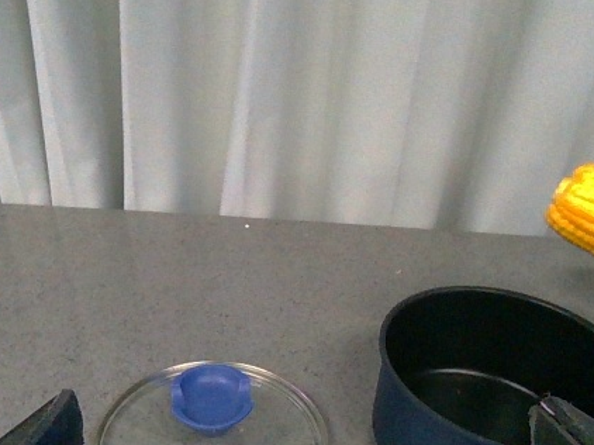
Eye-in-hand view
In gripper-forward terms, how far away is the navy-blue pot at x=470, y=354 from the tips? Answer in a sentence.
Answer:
The approach-axis offset between the TCP and the navy-blue pot at x=470, y=354 is 301 mm.
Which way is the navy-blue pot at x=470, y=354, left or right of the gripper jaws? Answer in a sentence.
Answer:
For alignment with the navy-blue pot at x=470, y=354, the direction of travel is right.
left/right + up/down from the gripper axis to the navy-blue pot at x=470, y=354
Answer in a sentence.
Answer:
Move the gripper 176 mm to the right and 205 mm down.
